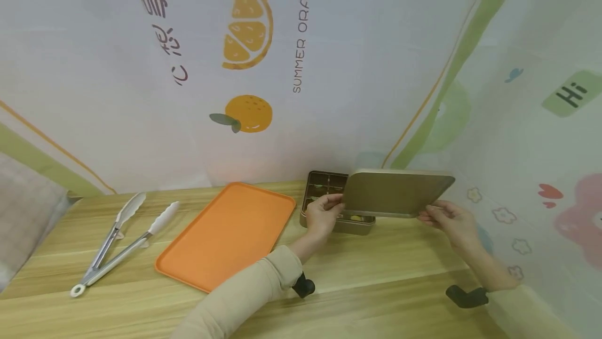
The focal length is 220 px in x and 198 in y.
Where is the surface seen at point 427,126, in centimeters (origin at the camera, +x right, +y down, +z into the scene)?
(32.5, -12.7, 59.0)

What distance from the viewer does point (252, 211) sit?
1.885 ft

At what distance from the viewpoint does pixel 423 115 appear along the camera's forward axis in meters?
0.55

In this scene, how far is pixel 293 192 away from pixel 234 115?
11.53 inches

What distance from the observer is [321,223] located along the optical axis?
0.41 metres

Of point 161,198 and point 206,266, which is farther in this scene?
point 161,198

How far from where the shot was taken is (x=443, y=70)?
0.47 metres

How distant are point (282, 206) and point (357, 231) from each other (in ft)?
0.68

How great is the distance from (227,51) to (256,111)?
131mm

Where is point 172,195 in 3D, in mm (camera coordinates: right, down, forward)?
(-368, 79, 614)

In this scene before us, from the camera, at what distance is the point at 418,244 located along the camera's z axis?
1.791ft

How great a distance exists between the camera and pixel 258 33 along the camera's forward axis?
0.35 meters

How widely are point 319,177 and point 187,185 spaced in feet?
1.23

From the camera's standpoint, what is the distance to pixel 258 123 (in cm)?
48.7

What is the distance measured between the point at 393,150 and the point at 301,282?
18.24 inches

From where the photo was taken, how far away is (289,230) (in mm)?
546

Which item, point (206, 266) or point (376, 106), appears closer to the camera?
point (206, 266)

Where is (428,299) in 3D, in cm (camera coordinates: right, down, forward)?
(24.5, 28.7, 44.3)

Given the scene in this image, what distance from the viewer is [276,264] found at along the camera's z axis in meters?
0.34

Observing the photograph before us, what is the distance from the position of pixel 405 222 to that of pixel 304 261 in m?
0.36
